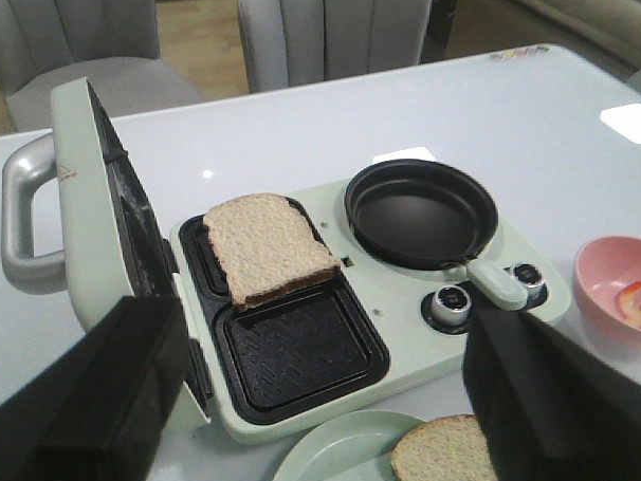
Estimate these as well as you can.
Prompt: Relative to the surface at [295, 119], how far back does the surface at [474, 22] sit, in centimeters?
Response: 95.2 cm.

Prompt: Relative to the surface at [101, 395], how far back does the surface at [24, 30] sit, in centimeters?
Response: 131.3 cm.

Prompt: Relative to the surface at [378, 370], how far back does the surface at [584, 219] sit, in centimeters?
Response: 23.7 cm.

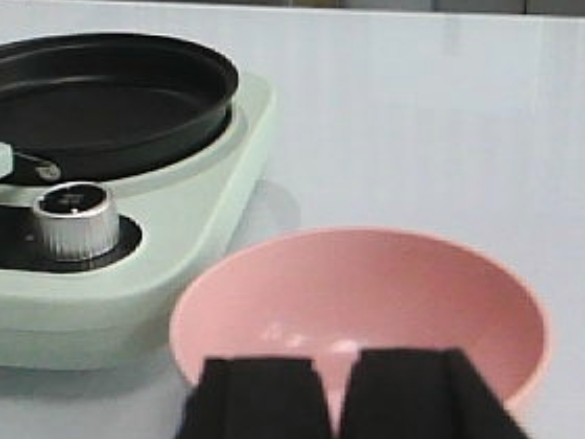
Prompt: Relative to the surface at [364, 262], how far back does the surface at [7, 74] sit, in centimeters?
Response: 15.3 cm.

Prompt: Relative to the surface at [268, 318], how far back does the surface at [42, 13] sit, in centimeters?
Response: 50.1 cm.

Prompt: Relative to the surface at [540, 433], how far back does the surface at [222, 30] sit, in centimeters?
Response: 45.6 cm.

